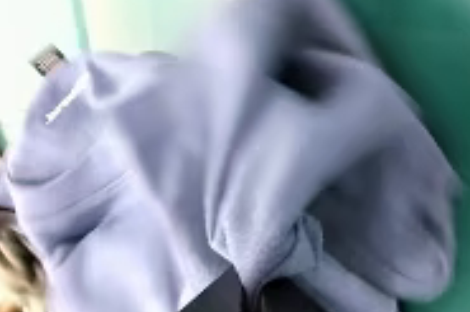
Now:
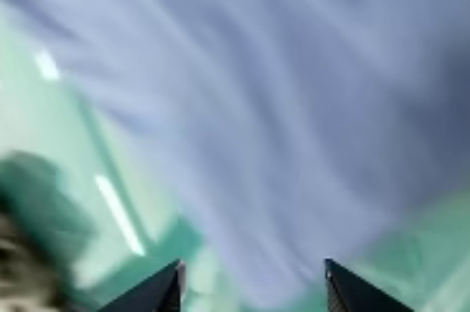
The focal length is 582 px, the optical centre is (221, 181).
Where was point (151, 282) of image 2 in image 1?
on the gripper
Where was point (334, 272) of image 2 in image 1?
on the gripper
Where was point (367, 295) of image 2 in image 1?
on the gripper
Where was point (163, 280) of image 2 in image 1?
on the gripper
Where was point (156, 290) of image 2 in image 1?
on the gripper
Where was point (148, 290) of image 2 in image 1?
on the gripper
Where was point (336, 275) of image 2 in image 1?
on the gripper
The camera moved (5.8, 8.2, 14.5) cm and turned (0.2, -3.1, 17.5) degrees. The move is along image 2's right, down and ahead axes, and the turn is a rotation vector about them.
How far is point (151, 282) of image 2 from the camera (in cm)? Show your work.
Match in image 1: it moves with the camera, so can't triangulate
Depth ≈ 17.5 cm
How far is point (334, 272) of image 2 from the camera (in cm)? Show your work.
Match in image 1: it moves with the camera, so can't triangulate
Depth ≈ 18.1 cm
